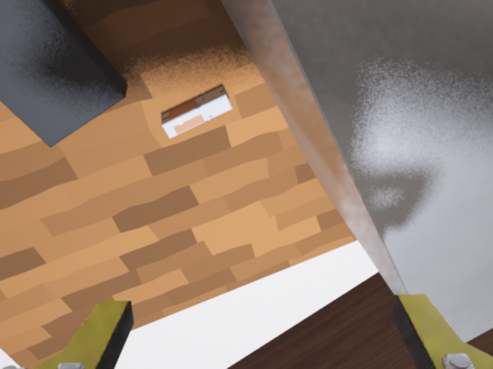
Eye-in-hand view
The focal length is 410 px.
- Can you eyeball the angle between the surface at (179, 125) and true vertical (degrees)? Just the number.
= 90
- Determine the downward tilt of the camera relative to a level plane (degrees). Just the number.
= 57
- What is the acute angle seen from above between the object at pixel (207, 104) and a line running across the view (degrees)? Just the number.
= 23
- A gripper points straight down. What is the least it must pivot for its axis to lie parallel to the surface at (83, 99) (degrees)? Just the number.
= 90
